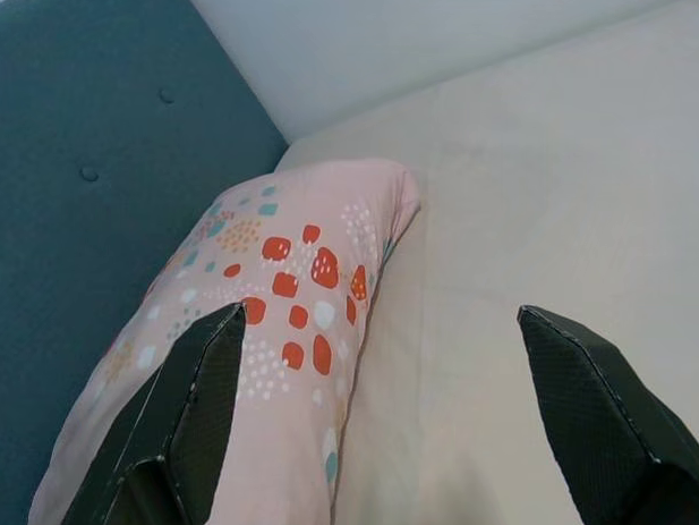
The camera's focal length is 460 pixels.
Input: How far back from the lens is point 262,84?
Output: It's about 95.9 cm away.
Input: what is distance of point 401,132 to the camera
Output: I'd estimate 78.6 cm.
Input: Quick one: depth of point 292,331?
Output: Roughly 43.1 cm from the viewpoint.
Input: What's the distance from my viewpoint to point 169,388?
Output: Estimated at 7.7 cm.
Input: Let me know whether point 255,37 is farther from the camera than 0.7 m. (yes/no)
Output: yes
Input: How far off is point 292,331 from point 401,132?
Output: roughly 47.7 cm
